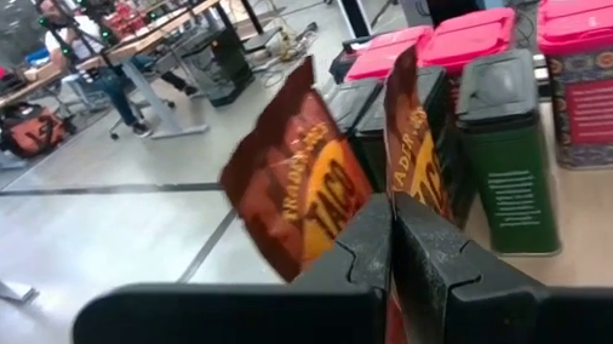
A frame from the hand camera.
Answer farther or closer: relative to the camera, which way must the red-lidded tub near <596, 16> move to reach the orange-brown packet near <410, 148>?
closer
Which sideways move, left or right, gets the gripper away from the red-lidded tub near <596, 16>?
left
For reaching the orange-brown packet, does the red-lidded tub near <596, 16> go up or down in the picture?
down
